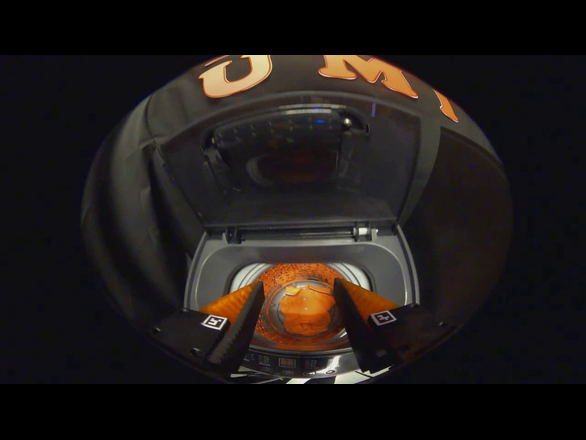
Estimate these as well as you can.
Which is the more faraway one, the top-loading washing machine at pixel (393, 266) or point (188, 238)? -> Point (188, 238), by depth.
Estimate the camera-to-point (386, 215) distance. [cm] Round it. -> 22cm or so.
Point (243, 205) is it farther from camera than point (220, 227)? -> no
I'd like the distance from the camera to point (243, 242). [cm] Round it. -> Depth: 25cm.
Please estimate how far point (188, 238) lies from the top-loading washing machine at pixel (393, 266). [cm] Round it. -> That's roughly 83cm.
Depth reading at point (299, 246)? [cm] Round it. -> 24cm from the camera.
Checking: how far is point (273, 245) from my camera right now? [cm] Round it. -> It's 25cm away.
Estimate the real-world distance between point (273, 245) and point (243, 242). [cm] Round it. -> 6cm or so.
